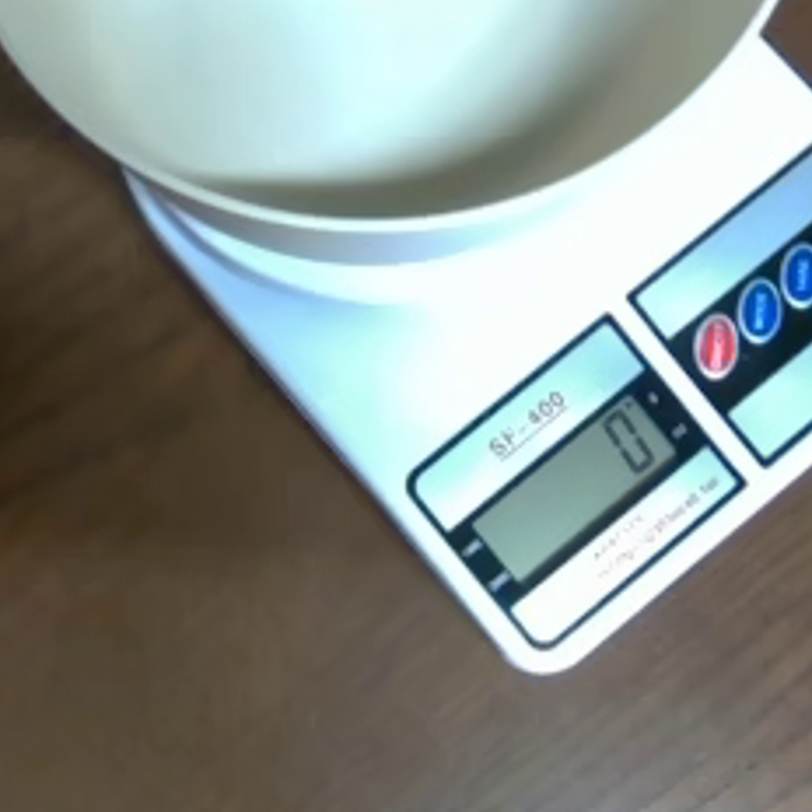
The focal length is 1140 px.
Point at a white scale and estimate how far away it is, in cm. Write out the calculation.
Position in the image: (575, 386)
Edges: (331, 441), (781, 63)
Size in the image = √((781 − 331)² + (441 − 63)²) = 588 px
Real size ≈ 15.3 cm
Distance = focal length × real size / size in the image = 1140 × 15.3 / 588 = 29.7 cm
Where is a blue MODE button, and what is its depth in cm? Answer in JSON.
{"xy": [799, 264], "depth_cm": 28.9}
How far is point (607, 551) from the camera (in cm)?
28.5
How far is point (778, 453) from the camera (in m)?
0.288
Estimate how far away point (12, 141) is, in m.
0.321
